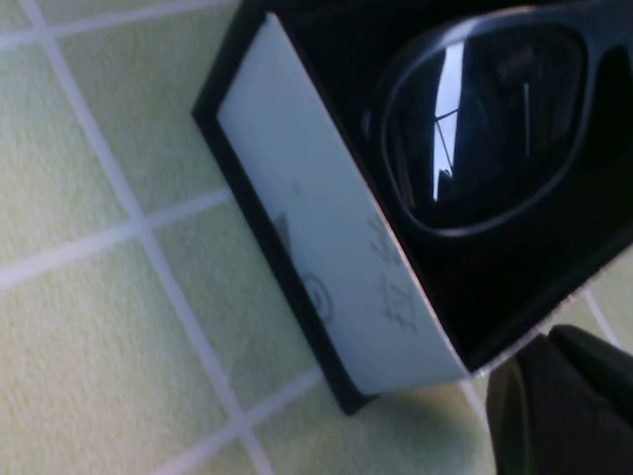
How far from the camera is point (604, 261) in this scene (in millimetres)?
111

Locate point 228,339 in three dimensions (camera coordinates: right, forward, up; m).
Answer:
(-0.017, 0.121, -0.019)

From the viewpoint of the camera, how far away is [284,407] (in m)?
0.12

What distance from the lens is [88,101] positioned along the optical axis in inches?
4.94

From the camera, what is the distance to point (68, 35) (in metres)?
0.13

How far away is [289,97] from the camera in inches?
3.92

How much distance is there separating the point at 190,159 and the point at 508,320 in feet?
0.24

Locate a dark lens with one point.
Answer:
(485, 130)

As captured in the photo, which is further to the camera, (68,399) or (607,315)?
(607,315)

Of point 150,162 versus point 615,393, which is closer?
point 615,393

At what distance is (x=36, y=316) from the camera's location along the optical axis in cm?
10.8

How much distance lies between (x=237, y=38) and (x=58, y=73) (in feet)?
0.14

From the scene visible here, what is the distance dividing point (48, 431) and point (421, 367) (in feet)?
0.21

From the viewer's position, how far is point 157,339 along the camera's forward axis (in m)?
0.12

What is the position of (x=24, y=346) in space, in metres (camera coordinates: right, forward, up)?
(-0.051, 0.106, -0.018)

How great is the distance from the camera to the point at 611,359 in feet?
0.32

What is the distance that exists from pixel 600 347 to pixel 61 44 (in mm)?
121

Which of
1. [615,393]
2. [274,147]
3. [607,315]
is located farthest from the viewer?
[607,315]
